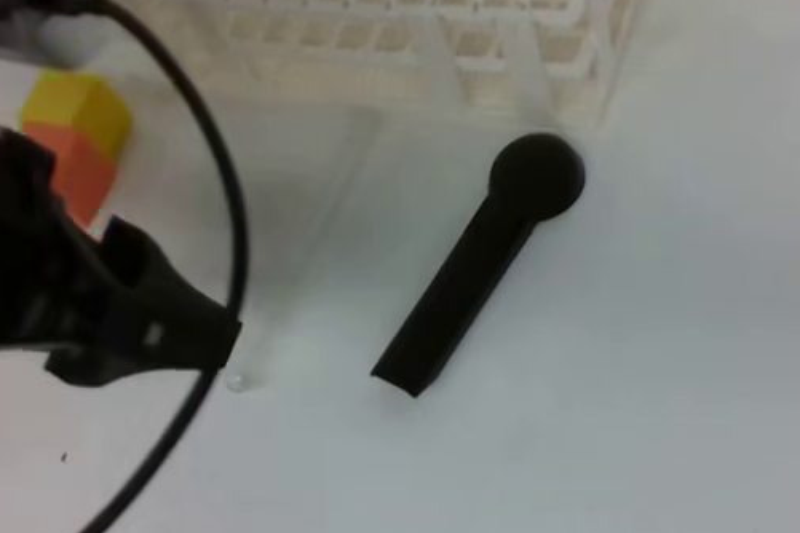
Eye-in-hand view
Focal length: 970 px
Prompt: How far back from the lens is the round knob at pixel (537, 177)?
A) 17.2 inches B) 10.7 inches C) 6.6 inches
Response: A

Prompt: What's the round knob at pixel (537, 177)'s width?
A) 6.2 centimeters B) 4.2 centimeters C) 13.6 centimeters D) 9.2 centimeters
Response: B

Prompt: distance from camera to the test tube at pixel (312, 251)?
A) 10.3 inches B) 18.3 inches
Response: B

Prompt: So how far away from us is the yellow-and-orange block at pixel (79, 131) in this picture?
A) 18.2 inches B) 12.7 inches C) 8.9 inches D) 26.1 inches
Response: A

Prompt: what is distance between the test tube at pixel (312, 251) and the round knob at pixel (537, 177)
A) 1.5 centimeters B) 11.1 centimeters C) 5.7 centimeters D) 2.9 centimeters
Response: B

